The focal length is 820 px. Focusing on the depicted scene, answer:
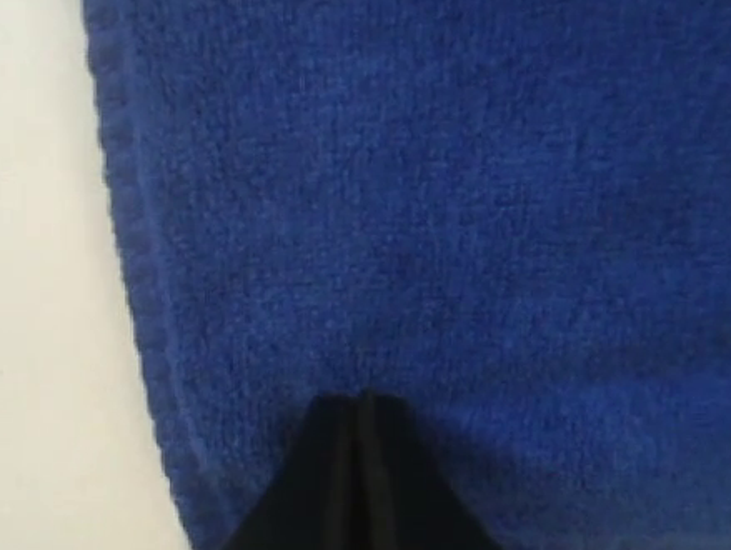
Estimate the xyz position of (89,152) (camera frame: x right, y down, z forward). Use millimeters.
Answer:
(-39, -17, 113)

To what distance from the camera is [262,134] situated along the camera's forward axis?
107 mm

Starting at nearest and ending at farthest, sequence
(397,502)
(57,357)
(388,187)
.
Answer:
(397,502) → (388,187) → (57,357)

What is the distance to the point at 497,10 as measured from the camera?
0.099 meters

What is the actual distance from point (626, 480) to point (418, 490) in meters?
0.041

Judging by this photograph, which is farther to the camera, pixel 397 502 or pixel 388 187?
pixel 388 187

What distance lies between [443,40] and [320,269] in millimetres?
34

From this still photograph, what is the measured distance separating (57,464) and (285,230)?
0.202 feet

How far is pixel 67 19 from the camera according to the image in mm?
106

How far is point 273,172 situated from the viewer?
0.108 meters

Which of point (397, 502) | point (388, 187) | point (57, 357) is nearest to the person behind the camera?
point (397, 502)

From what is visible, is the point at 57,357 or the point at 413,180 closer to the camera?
the point at 413,180

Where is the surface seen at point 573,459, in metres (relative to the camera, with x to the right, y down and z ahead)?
(0.029, 0.025, 0.116)

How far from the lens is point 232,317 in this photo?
115 millimetres

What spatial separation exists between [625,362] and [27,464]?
9.7 centimetres

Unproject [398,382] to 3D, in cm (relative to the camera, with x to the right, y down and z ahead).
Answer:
(0.5, 1.5, 11.6)

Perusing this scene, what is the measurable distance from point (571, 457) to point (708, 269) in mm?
32

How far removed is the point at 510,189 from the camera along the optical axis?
106 millimetres

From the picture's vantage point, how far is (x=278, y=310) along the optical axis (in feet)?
0.375

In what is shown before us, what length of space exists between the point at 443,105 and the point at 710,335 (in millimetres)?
46

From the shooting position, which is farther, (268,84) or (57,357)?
(57,357)

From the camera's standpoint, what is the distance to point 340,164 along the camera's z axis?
10.7cm

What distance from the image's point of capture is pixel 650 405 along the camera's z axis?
113 mm
